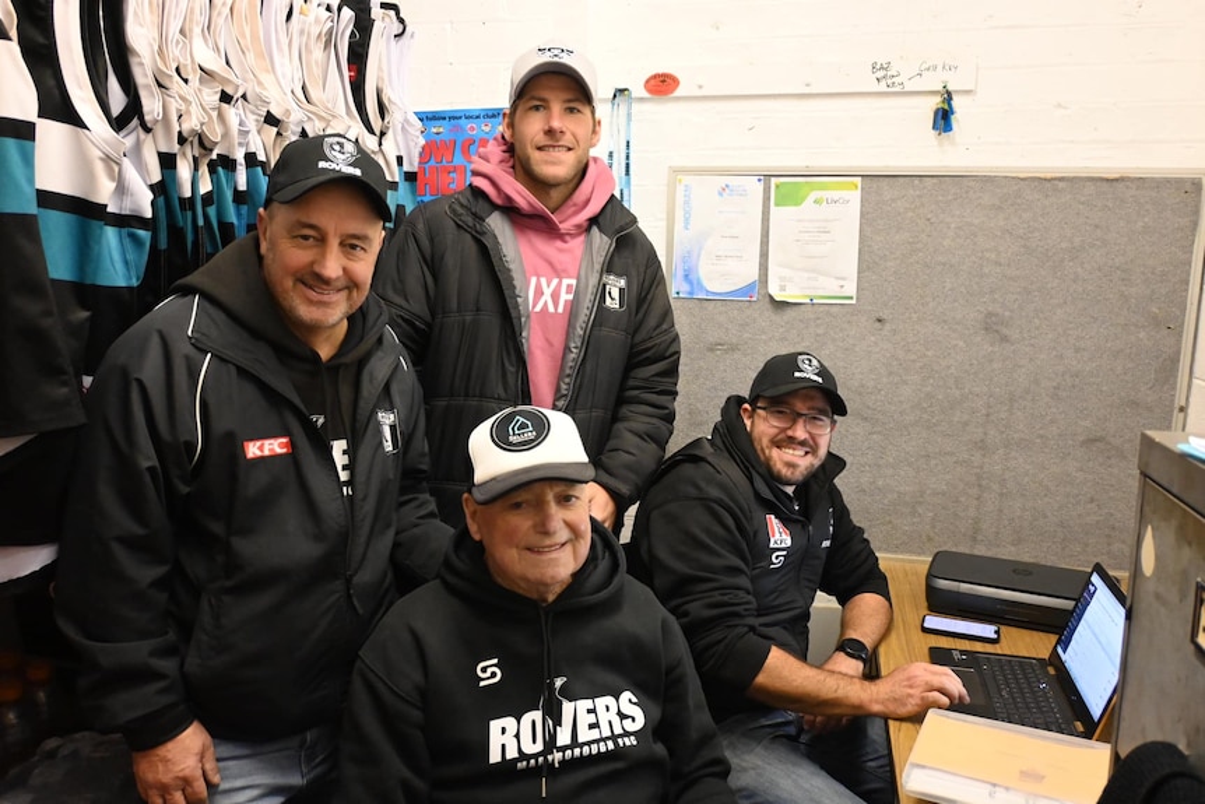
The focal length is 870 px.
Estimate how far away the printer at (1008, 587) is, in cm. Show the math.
Opposite edges: (925, 575), (1079, 599)
Real size ≈ 35.1 cm
Size in pixels = √((1079 - 925)² + (599 - 575)²) = 156 px
Distance = focal length × real size / size in pixels = 870 × 35.1 / 156 = 195.8 cm
